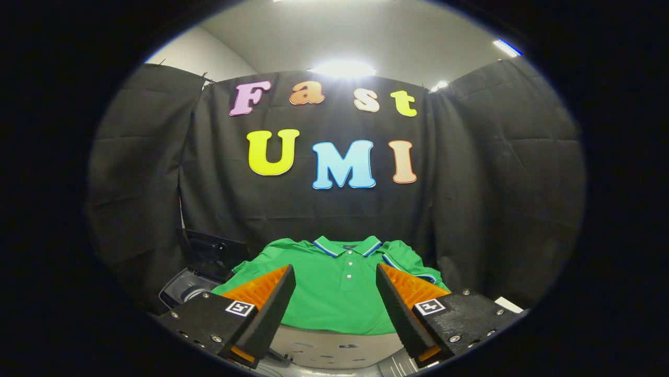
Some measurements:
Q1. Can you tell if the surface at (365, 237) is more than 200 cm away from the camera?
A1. no

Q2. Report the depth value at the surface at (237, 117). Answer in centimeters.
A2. Close to 89.3 cm.

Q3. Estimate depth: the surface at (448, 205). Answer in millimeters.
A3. 850 mm or so.

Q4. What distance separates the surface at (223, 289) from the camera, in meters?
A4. Maybe 0.210 m.

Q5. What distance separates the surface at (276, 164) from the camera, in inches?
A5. Around 37.9 in.

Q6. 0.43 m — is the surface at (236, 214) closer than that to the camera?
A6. no

